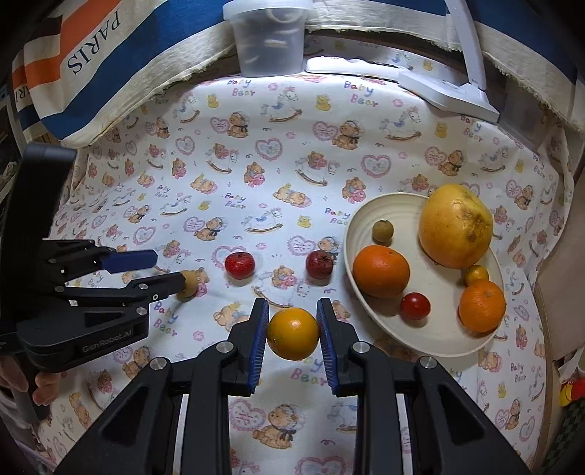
Question: If x-coordinates increased from the right edge toward the left edge, would the bright red fruit at (240, 264) have a higher x-coordinate than the big yellow fruit at (456, 225)?
Answer: Yes

Question: Drawing a vertical line through the bright red fruit at (240, 264), how many of the big yellow fruit at (456, 225) and the bright red fruit at (240, 264) lie strictly to its left in the picture: none or one?
Answer: None

